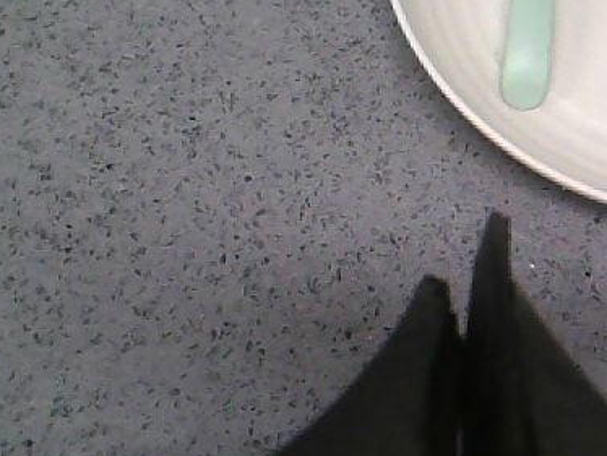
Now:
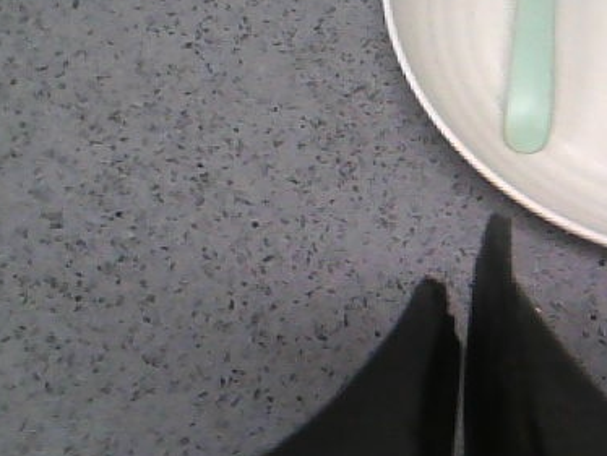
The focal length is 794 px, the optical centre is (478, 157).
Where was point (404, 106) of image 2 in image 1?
[401, 61]
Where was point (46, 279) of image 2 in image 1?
[35, 231]
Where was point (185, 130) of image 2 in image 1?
[177, 83]
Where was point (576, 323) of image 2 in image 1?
[570, 280]
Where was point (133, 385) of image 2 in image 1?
[124, 336]
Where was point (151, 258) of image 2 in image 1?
[142, 211]
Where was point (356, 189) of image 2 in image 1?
[351, 144]
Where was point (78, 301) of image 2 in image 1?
[68, 252]
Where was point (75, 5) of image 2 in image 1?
out of view
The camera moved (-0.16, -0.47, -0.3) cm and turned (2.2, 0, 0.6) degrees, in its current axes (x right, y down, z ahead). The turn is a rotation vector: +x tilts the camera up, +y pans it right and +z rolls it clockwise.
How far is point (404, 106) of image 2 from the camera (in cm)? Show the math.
Match in image 1: (401, 61)
Lens distortion: small
Without the rotation = (401, 61) rotated by (-2.2, 0, -0.6) degrees = (400, 93)
Shift in y = 93 - 106 = -13 px
Pixels from centre = 93 - 157 = -64 px
Depth = (focal length × move down - pixels from centre × move ahead) / shift = (794 × (-0.47) - (-64) × (-0.3)) / (-13) = (-373.18 - 19.2) / (-13) = -392.38 / (-13) = 30.2 cm
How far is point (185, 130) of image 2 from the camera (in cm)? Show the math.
Match in image 1: (177, 83)
Lens distortion: small
Without the rotation = (177, 83) rotated by (-2.2, 0, -0.6) degrees = (177, 117)
Shift in y = 117 - 130 = -13 px
Pixels from centre = 117 - 157 = -40 px
Depth = (focal length × move down - pixels from centre × move ahead) / shift = (794 × (-0.47) - (-40) × (-0.3)) / (-13) = (-373.18 - 12) / (-13) = -385.18 / (-13) = 29.6 cm
